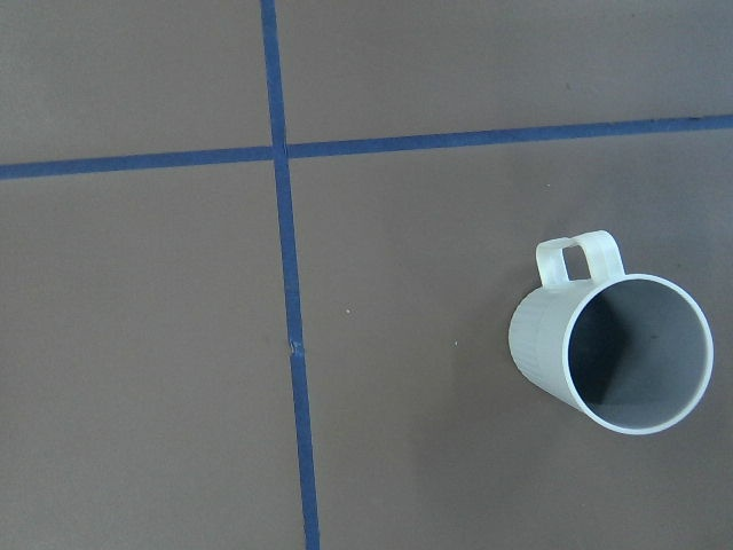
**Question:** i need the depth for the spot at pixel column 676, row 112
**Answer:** 38.2 centimeters

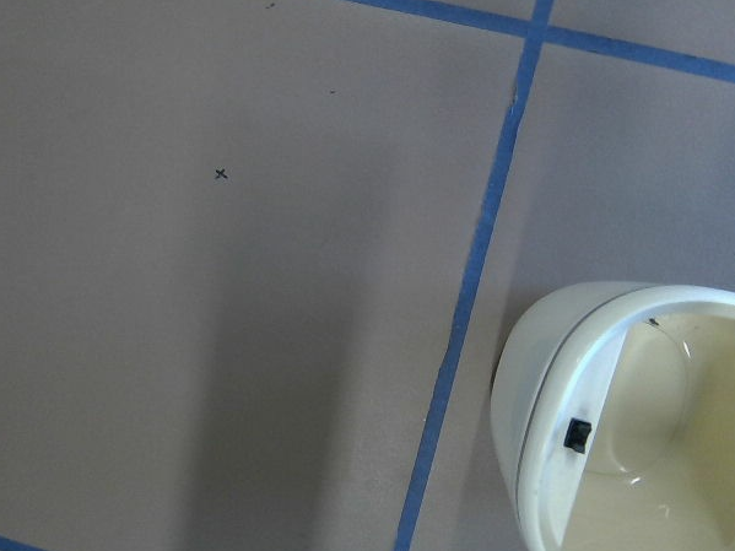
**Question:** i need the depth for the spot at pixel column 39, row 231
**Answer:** 36.5 centimeters

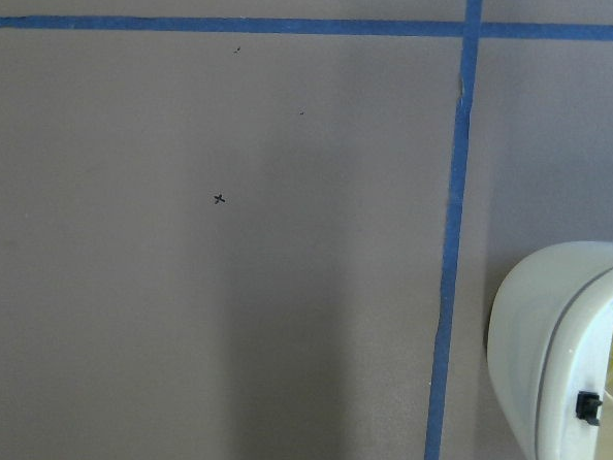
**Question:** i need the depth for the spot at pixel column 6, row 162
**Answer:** 36.9 centimeters

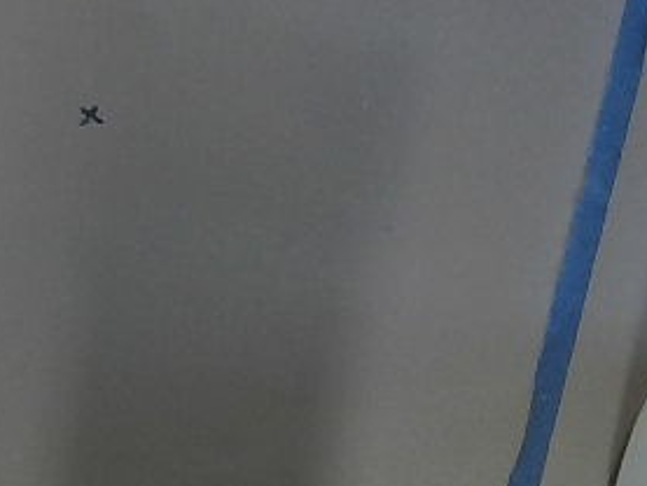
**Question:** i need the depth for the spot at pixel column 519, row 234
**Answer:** 34.8 centimeters

